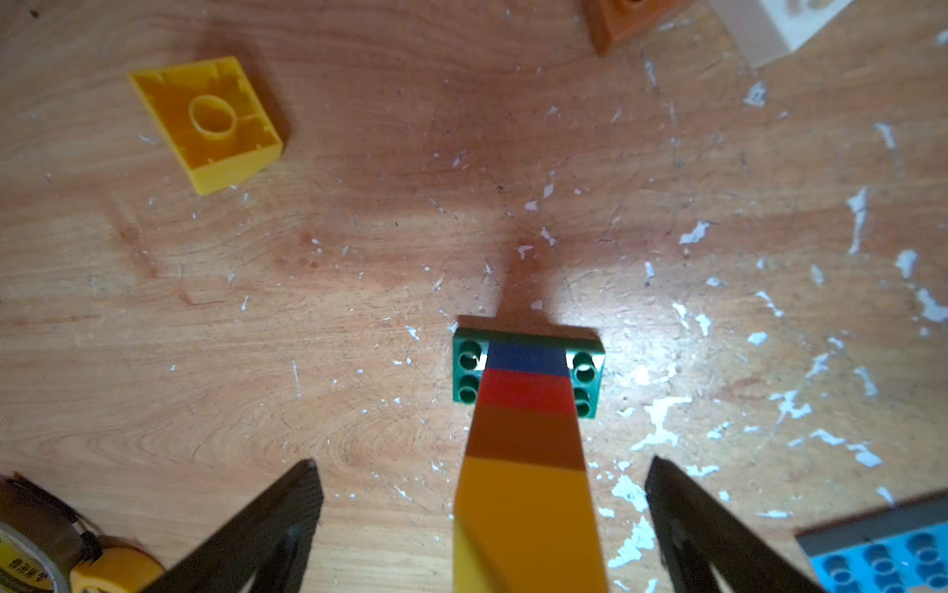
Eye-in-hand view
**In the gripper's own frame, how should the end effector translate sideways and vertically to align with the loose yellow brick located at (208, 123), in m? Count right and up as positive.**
(-0.098, 0.083)

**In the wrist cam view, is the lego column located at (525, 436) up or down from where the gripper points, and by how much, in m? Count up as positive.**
0.010

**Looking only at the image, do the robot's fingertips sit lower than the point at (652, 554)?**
no

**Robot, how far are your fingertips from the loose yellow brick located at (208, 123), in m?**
0.146

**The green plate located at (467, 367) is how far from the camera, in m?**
0.145

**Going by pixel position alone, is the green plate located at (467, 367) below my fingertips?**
no

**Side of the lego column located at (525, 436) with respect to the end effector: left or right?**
right

